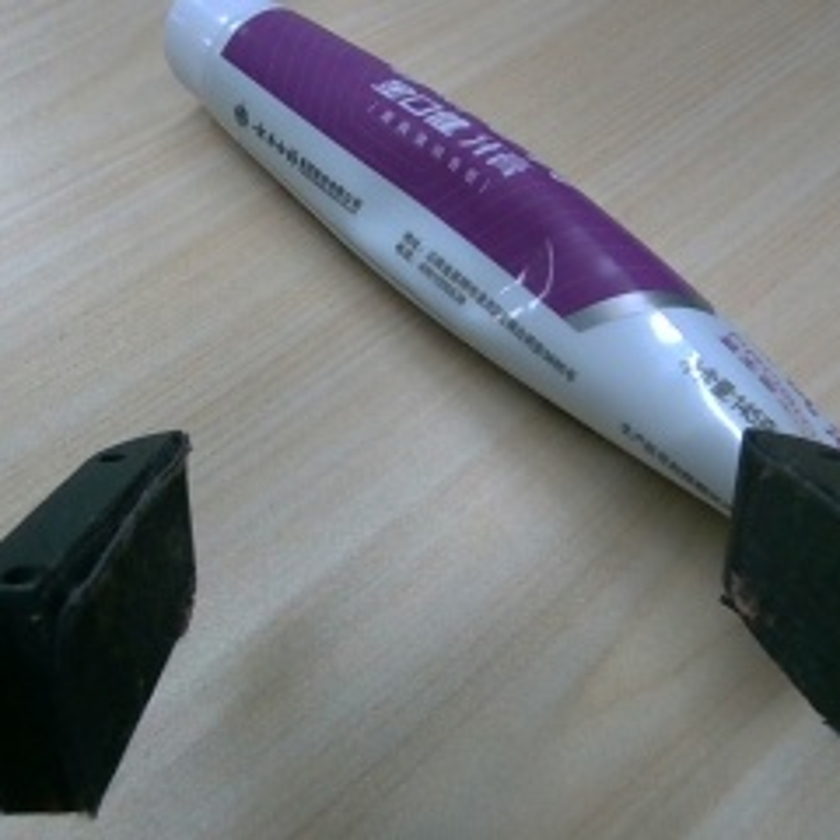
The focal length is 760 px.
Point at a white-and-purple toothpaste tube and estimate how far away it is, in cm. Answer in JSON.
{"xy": [491, 243], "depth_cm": 13.9}
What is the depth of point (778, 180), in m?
0.18
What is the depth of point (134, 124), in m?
0.19
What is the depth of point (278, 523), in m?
0.14
